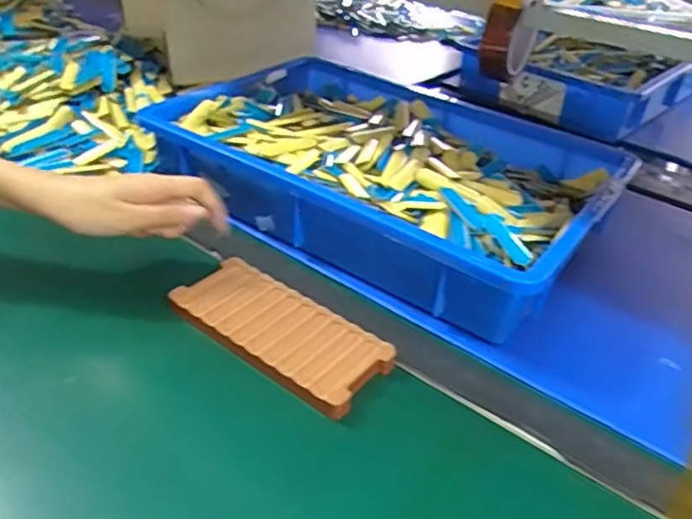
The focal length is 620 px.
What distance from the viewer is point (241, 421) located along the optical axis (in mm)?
416

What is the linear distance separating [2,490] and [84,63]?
0.63m

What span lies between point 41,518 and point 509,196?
0.43 m

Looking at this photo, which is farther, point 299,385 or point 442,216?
point 442,216

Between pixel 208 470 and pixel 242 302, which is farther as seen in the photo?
pixel 242 302

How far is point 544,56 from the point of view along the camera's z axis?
98.1 centimetres

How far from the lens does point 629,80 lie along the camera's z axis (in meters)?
0.92

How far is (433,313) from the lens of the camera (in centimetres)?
49.7

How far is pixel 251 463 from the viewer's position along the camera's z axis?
0.39m

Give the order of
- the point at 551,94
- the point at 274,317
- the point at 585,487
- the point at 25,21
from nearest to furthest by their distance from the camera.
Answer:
the point at 585,487, the point at 274,317, the point at 551,94, the point at 25,21

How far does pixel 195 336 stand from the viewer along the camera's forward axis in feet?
1.54

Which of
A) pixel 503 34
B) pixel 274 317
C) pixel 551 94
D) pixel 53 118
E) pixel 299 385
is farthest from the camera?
pixel 551 94

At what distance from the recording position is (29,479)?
14.60 inches

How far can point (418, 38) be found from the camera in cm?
127.2

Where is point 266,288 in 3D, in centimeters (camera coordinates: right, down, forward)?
(-6.5, 2.4, 50.7)

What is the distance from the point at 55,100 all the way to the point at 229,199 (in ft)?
0.98

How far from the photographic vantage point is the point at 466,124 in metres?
0.71

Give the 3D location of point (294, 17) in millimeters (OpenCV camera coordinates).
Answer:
(-80, -377, 959)

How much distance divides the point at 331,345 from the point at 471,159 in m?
0.26

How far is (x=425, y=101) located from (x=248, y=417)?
444 millimetres

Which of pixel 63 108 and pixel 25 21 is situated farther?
pixel 25 21

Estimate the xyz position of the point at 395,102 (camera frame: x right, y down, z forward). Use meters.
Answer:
(0.057, -0.180, 0.707)

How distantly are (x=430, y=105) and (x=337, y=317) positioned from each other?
33.5 cm
